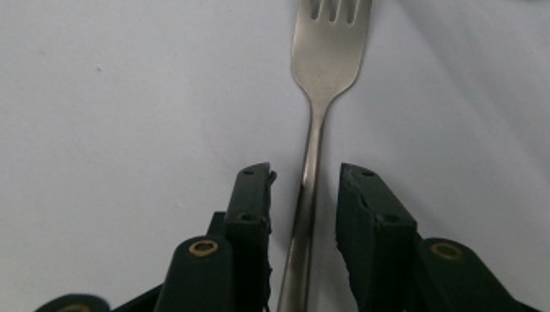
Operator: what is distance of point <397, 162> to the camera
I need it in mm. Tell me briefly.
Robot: It's about 117 mm away.
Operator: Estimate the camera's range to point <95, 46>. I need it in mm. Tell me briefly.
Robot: I'd estimate 127 mm.
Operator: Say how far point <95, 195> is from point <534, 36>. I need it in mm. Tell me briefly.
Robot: It's about 157 mm.
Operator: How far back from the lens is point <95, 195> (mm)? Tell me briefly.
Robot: Maybe 122 mm.
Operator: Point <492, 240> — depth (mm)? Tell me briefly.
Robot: About 113 mm from the camera.
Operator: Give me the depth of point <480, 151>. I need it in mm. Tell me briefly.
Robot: Approximately 116 mm.
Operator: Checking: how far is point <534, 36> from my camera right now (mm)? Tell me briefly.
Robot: 118 mm from the camera.
